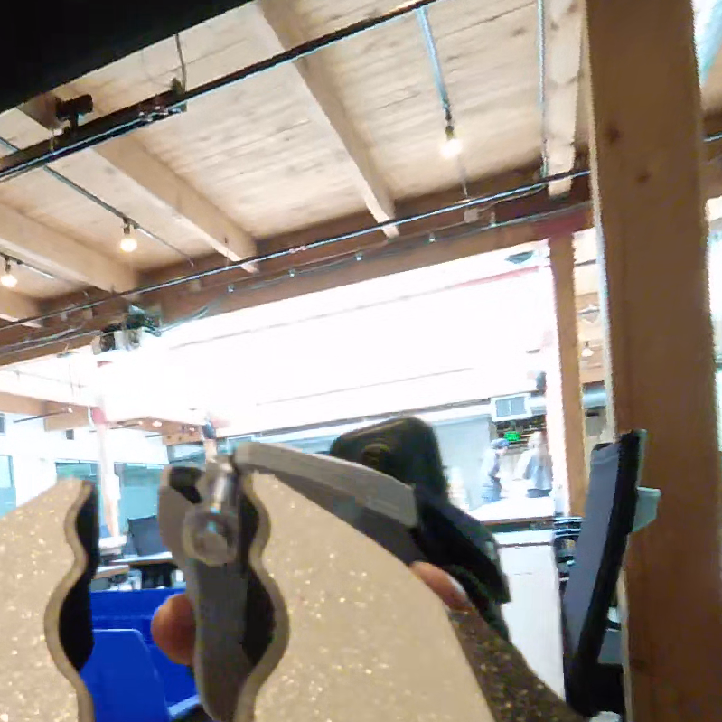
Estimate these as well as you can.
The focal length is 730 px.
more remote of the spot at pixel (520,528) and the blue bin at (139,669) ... The spot at pixel (520,528).
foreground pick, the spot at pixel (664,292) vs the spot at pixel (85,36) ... The spot at pixel (664,292).
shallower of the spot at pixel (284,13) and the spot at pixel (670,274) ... The spot at pixel (670,274).
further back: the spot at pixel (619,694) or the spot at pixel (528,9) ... The spot at pixel (528,9).
